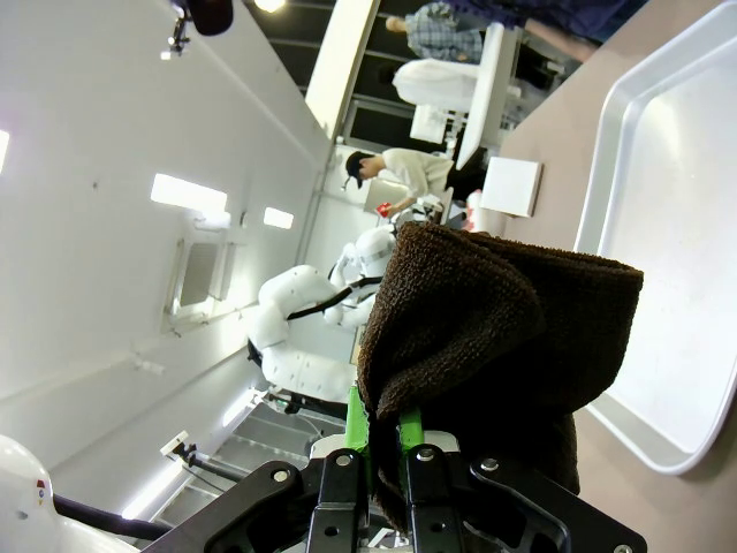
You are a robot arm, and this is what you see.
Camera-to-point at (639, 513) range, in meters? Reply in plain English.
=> Roughly 0.24 meters.
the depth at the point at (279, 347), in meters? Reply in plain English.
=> 1.11 meters from the camera.
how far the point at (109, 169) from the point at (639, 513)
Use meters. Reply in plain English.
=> It's about 2.43 meters.
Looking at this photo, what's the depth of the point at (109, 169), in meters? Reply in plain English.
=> The camera is 1.91 meters from the point at (109, 169).
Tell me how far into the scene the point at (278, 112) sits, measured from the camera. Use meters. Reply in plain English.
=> It's about 3.92 meters away.
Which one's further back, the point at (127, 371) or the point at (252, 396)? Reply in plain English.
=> I think the point at (252, 396).
